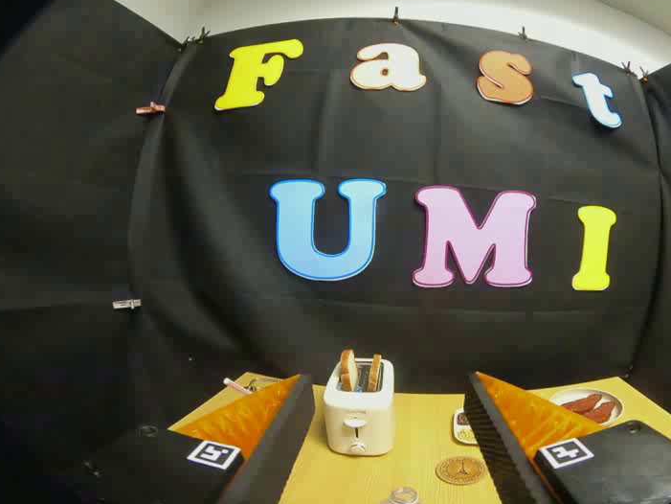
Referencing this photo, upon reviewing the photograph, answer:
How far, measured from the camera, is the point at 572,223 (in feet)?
2.45

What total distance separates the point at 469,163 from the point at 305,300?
622 mm

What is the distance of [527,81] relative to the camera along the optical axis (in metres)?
0.76

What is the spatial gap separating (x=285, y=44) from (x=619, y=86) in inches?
52.87

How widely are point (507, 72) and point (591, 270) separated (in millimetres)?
809

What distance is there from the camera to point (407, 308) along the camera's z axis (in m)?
0.80

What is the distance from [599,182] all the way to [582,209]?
147mm

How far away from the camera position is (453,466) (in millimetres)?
406

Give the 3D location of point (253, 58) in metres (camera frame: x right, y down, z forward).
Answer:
(-0.324, -0.745, 0.860)

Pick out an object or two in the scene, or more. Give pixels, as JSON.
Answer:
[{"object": "yellow wooden bench", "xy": [340, 497]}]

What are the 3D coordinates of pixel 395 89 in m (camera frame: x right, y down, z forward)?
(0.155, -0.552, 0.802)

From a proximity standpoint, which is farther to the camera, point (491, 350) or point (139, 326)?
point (139, 326)

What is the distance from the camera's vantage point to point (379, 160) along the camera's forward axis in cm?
80.7

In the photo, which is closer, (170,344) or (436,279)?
(436,279)

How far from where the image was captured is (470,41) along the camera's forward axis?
0.78 meters

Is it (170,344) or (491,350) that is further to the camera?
(170,344)

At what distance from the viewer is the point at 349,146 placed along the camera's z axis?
816mm

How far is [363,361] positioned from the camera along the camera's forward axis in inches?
25.49
